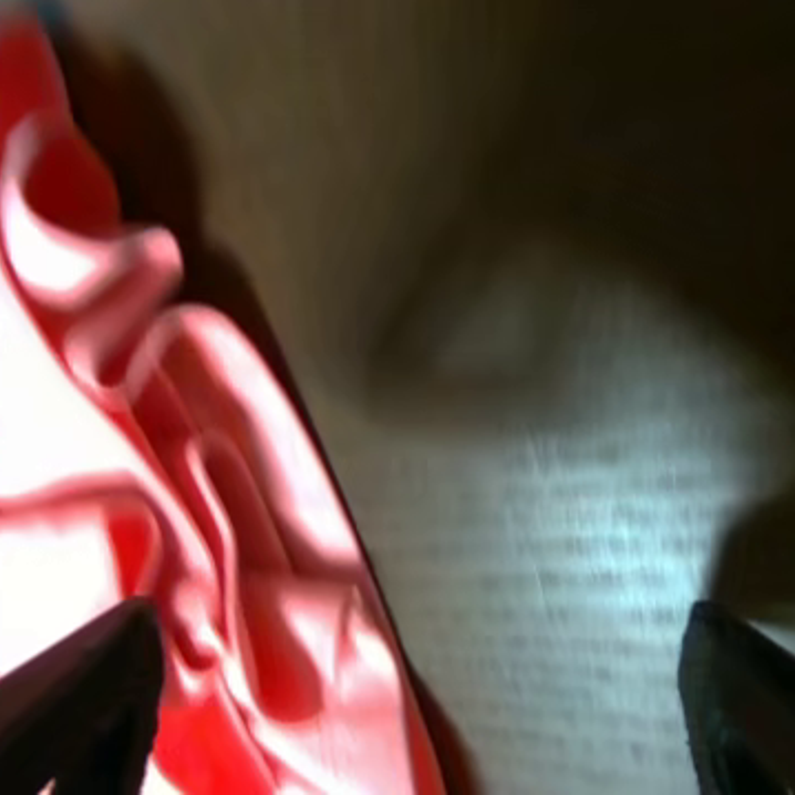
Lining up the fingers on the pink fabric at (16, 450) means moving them eight centimetres to the left and zero centimetres up.
